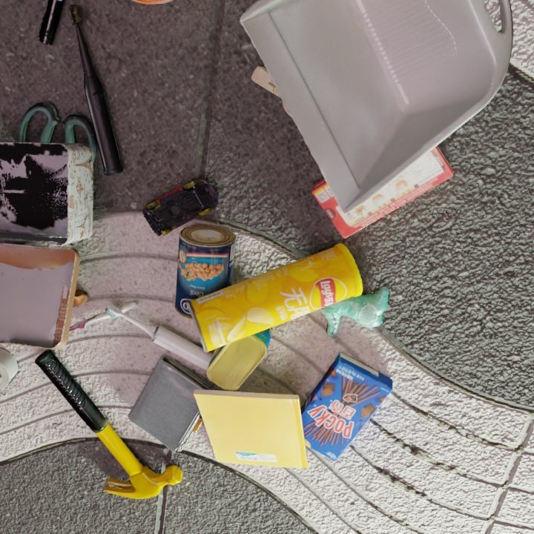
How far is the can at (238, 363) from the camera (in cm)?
93.7
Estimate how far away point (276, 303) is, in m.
0.823
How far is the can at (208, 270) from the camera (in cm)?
90.7
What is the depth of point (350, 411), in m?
0.965
